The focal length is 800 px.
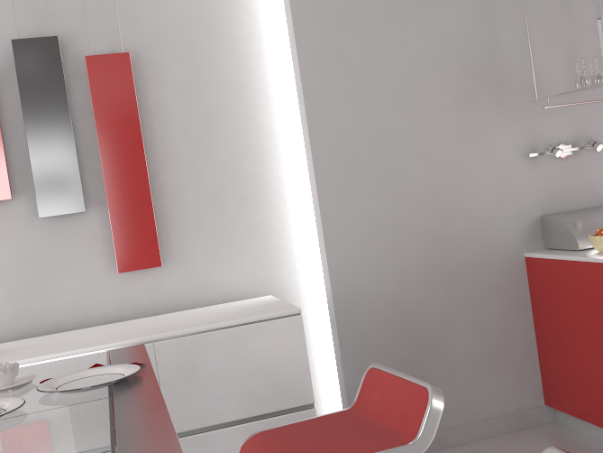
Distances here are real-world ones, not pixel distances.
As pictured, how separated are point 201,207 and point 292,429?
195cm

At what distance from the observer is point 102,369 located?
1823 mm

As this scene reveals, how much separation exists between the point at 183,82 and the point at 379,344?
1.57 m

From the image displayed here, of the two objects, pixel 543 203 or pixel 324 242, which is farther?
pixel 543 203

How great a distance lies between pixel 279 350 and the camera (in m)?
3.26

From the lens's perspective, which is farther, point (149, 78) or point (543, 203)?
point (543, 203)

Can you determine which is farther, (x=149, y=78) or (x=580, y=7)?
(x=580, y=7)

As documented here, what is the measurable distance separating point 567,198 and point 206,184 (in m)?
1.85

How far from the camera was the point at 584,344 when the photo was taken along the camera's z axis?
363 cm

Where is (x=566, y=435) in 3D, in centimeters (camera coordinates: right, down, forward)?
(128, 101, 383)

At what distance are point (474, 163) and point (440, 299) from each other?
2.29ft

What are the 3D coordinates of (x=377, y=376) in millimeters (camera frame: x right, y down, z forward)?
(202, 399, 2123)

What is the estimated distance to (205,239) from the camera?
3863mm

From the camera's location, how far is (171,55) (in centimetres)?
382

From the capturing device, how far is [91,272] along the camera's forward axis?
3.74 meters

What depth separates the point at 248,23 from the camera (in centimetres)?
391

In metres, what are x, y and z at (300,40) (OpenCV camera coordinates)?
(0.00, -0.88, 3.76)

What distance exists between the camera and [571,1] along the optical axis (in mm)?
4108

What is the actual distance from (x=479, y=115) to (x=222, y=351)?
5.85 ft

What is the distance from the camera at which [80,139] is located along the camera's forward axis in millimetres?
3724

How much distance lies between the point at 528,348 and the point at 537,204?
29.2 inches
